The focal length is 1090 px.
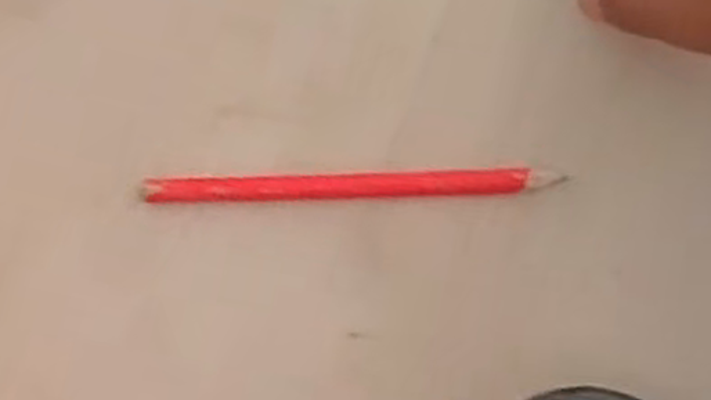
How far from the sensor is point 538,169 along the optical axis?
0.431 meters

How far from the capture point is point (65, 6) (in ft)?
1.503

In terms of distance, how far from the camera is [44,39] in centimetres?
46.1

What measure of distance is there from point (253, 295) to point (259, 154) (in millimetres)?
59

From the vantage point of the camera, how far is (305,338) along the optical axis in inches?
17.87

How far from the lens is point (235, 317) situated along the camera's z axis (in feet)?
1.494

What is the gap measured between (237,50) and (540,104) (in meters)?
0.126

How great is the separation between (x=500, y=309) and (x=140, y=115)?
169 mm

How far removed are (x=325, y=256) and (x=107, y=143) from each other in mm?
104

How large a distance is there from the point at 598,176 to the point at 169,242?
17.8 centimetres

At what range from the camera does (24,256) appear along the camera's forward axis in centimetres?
46.3

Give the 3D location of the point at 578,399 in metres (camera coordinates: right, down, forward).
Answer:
(0.082, 0.073, 0.399)

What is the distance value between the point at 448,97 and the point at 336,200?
0.202ft

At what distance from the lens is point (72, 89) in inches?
18.09

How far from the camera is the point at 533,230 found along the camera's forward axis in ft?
1.432

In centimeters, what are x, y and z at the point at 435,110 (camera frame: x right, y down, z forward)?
(3.2, -3.7, 44.2)

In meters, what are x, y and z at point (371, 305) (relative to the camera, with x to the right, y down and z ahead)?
(0.007, 0.043, 0.448)

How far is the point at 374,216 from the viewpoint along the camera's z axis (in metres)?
0.441
